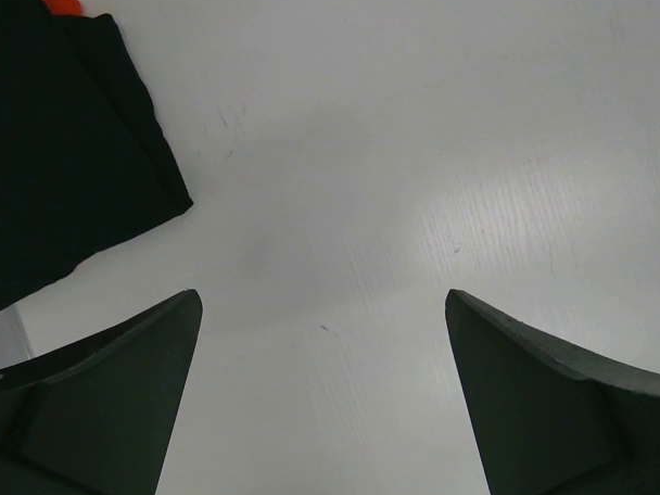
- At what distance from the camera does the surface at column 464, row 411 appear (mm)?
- approximately 380mm
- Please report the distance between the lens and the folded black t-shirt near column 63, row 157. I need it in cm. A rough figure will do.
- approximately 34cm
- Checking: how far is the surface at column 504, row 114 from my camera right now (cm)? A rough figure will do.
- approximately 35cm
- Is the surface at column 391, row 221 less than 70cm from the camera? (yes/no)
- yes
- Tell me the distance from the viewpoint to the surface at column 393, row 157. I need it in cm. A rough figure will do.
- approximately 37cm
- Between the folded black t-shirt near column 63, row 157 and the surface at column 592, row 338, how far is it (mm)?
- approximately 466mm
